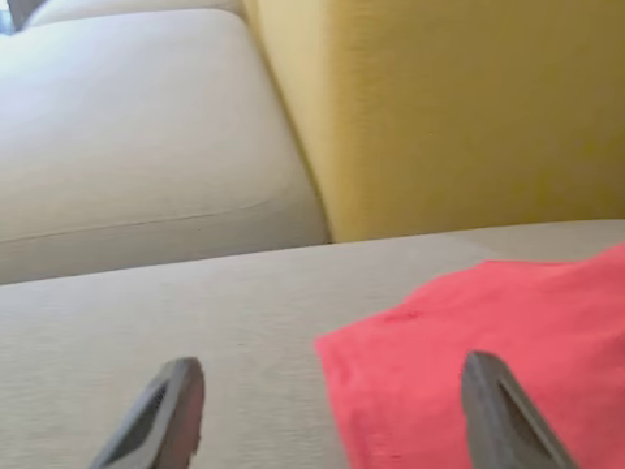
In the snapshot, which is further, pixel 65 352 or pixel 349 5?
pixel 349 5

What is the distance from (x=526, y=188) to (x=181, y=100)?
1.604 ft

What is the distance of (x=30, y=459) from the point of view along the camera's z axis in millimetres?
293

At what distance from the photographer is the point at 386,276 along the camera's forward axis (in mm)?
438

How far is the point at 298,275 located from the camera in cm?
44.4

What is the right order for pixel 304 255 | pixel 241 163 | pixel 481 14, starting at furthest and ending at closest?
pixel 241 163 → pixel 481 14 → pixel 304 255

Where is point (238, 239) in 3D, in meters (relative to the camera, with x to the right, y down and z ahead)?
(-0.075, 0.006, 0.660)

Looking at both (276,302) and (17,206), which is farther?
(17,206)

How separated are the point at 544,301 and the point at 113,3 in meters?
1.845

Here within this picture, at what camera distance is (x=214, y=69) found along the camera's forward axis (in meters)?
1.059

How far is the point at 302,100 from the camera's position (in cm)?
80.4

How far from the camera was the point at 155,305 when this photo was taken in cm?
41.6

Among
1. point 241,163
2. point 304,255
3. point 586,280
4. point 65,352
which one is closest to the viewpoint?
point 586,280

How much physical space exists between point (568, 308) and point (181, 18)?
4.495ft

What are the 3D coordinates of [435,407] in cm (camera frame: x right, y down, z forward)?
(4.4, 6.1, 22.1)

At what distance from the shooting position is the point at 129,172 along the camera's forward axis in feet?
2.301

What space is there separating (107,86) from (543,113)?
0.652 meters

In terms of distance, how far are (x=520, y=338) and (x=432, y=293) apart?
4.7 centimetres

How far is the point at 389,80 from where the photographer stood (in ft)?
1.875

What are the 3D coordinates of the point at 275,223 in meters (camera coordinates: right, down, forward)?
(-0.039, -0.011, 0.677)

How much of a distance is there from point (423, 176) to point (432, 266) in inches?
7.20

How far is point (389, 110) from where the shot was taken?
58.4 centimetres
